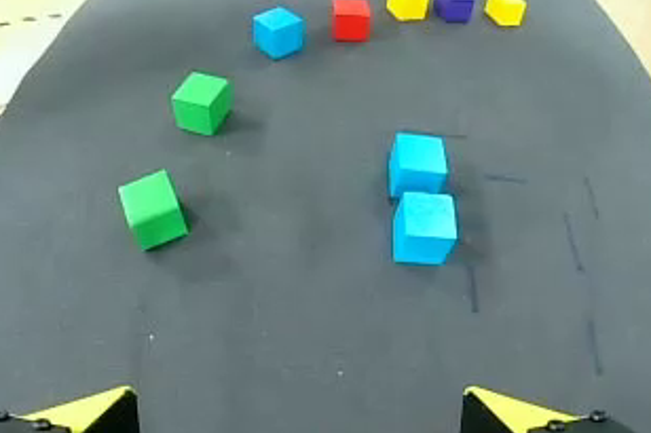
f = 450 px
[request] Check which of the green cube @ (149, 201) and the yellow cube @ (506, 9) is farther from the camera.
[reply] The yellow cube
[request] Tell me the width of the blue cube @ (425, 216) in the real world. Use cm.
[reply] 3.4 centimeters
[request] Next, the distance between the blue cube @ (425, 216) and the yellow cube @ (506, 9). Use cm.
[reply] 31.5 centimeters
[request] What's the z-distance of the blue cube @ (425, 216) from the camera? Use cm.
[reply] 24.1 centimeters
